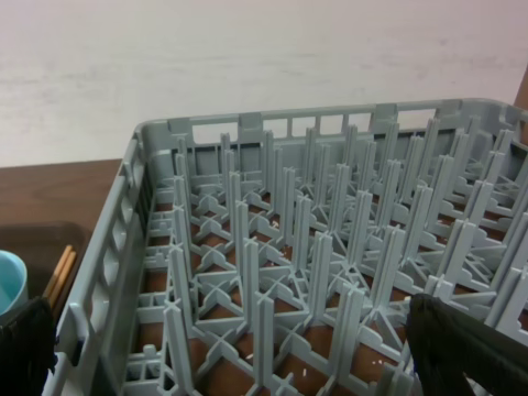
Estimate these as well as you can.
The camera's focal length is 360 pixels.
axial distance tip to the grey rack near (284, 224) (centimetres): 26.6
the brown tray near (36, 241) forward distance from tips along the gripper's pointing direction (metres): 0.282
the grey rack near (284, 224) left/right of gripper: right
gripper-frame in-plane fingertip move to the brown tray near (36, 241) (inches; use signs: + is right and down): [-8.6, 5.9]
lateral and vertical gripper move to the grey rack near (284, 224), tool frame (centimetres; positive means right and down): [6.4, 11.6]
